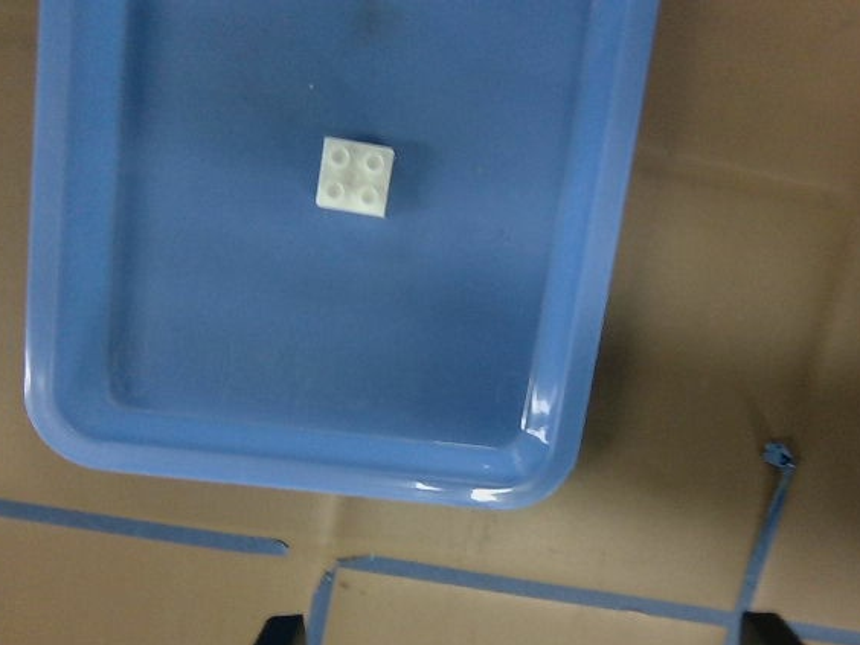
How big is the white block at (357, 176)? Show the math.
True span ~ 3.5 cm
Endpoints: (320, 171), (389, 182)
Span in the image = sqrt((389 - 320)**2 + (182 - 171)**2) = 70 px
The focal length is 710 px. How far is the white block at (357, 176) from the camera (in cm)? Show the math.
Depth = focal length * true span / span in the image = 710 * 3.5 / 70 = 35.5 cm
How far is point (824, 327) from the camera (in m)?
0.411
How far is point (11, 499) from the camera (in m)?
0.389
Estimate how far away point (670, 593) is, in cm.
43.5
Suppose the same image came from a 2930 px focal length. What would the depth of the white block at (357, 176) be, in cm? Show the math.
Depth = focal length * true span / span in the image = 2930 * 3.5 / 70 = 146.5 cm
